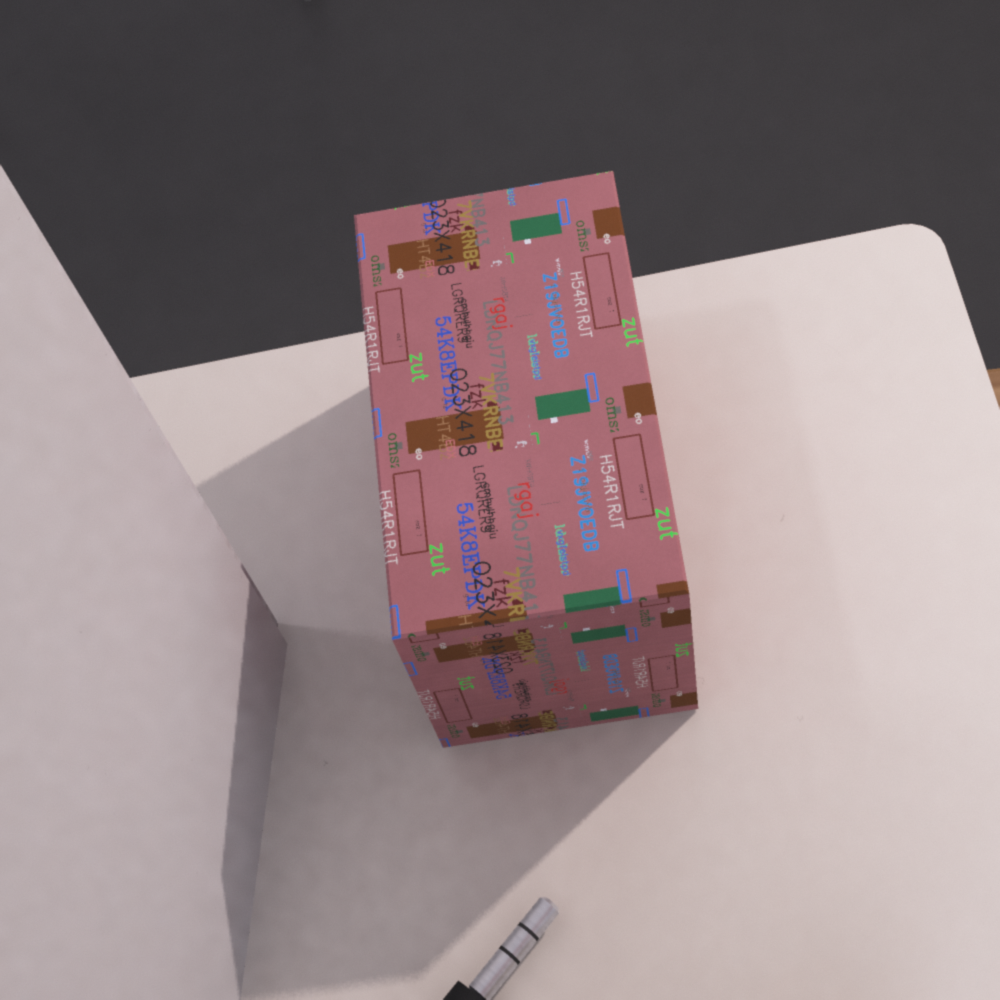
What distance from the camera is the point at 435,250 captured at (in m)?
0.455

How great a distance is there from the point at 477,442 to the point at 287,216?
1.322 m

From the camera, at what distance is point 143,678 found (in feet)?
1.239

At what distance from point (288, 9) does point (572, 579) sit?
5.056 ft

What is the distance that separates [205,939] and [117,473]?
0.414 ft

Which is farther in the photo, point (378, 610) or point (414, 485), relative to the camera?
point (378, 610)

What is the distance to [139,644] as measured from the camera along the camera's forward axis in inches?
14.77

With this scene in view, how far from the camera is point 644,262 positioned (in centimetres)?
162.8

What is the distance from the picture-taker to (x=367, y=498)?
51.2cm

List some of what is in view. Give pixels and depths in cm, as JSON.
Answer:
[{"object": "plug", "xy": [508, 954], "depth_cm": 43.7}]

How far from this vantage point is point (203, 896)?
419 millimetres

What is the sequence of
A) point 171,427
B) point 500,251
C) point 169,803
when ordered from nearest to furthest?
1. point 169,803
2. point 500,251
3. point 171,427

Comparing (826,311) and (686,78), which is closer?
(826,311)

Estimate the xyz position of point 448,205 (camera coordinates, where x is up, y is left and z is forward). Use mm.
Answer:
(78, 14, 461)

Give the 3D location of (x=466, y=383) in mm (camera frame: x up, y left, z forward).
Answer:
(29, 8, 435)

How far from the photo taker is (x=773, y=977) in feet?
1.426

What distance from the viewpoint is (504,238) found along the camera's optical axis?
454 millimetres

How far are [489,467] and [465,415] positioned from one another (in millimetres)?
16
